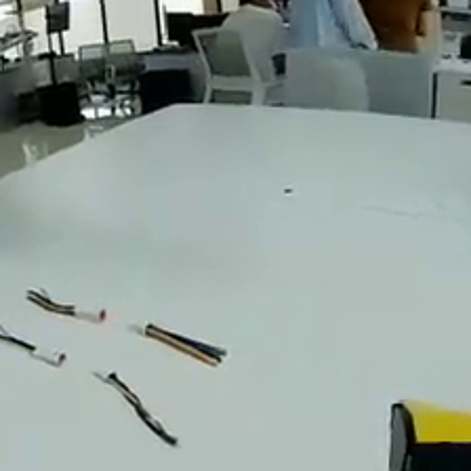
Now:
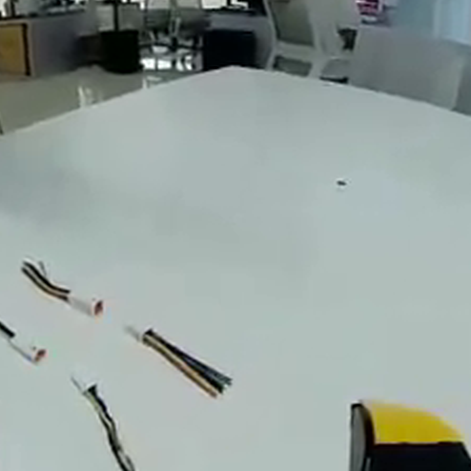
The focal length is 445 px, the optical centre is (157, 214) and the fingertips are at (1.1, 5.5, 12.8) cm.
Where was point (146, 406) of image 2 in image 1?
[160, 381]
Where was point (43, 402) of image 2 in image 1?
[72, 393]
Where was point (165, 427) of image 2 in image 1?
[179, 393]
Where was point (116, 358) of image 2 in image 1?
[126, 350]
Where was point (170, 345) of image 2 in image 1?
[169, 333]
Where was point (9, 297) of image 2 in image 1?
[22, 320]
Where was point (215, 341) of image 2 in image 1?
[206, 326]
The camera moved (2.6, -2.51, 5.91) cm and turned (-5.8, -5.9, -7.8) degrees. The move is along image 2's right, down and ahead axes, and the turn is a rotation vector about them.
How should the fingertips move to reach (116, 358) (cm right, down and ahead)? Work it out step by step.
Match in image 1: (126, 350)
Lens distortion: small
With the camera's turn undone = (126, 350) rotated by (5.8, 5.9, 7.8) degrees = (157, 300)
Shift in y = 300 − 358 = -58 px
Pixels from centre = 300 − 214 = 86 px
Depth = (focal length × move down − pixels from centre × move ahead) / shift = (445 × (-2.51) − 86 × 5.91) / (-58) = (-1116.95 − 508.26) / (-58) = -1625.21 / (-58) = 28.0 cm
Right of the camera ≈ -2.7 cm
Down from the camera ≈ 9.5 cm
Offset = (right, down, depth) − fingertips = (-2.7, 9.5, 28.0) − (1.1, 5.5, 12.8) = (-3.8, 4.0, 15.2) cm
Is that point where the fingertips would close? no
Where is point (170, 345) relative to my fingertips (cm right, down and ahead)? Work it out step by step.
Match in image 1: (169, 333)
Lens distortion: small
With the camera's turn undone = (169, 333) rotated by (5.8, 5.9, 7.8) degrees = (201, 290)
Shift in y = 290 − 345 = -55 px
Pixels from centre = 290 − 214 = 76 px
Depth = (focal length × move down − pixels from centre × move ahead) / shift = (445 × (-2.51) − 76 × 5.91) / (-55) = (-1116.95 − 449.16) / (-55) = -1566.11 / (-55) = 28.5 cm
Right of the camera ≈ 0.8 cm
Down from the camera ≈ 8.7 cm
Offset = (right, down, depth) − fingertips = (0.8, 8.7, 28.5) − (1.1, 5.5, 12.8) = (-0.3, 3.2, 15.7) cm
Is that point where the fingertips would close? no
